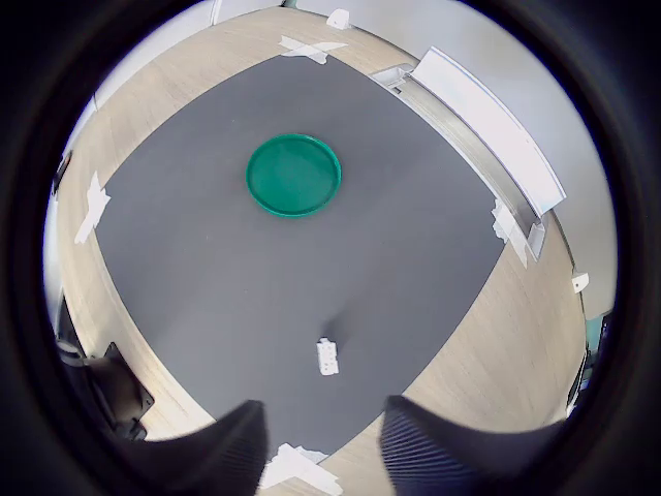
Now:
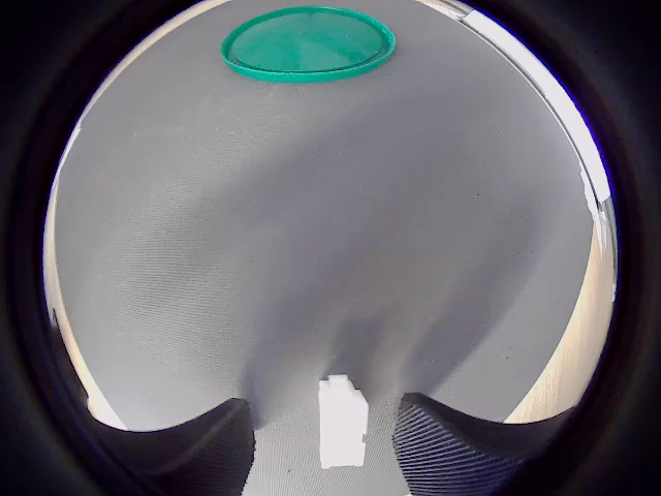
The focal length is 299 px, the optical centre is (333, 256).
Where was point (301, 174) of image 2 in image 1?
[300, 263]
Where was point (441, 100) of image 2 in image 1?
[362, 211]
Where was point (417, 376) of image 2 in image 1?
[355, 338]
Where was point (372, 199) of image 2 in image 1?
[328, 270]
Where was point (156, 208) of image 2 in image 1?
[237, 278]
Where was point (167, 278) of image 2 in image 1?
[249, 308]
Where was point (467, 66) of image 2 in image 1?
[386, 169]
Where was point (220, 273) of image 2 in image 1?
[274, 303]
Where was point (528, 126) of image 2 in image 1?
[426, 201]
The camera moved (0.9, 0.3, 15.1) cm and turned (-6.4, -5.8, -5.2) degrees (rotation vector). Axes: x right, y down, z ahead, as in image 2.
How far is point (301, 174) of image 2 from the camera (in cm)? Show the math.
In image 1: (300, 263)
Lens distortion: small
With the camera's turn undone = (300, 263) rotated by (6.4, 5.8, 5.2) degrees = (331, 228)
Parallax in y = 228 − 174 = 54 px
Pixels from centre = 228 − 256 = -28 px
Depth = (focal length × move down − pixels from centre × move ahead) / parallax = (299 × 0.3 − (-28) × 15.1) / 54 = (89.7 − (-422.8)) / 54 = 512.5 / 54 = 9.5 cm
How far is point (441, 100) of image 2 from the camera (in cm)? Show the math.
In image 1: (362, 211)
Lens distortion: too large to triangulate
Estimated depth ≈ 9.8 cm
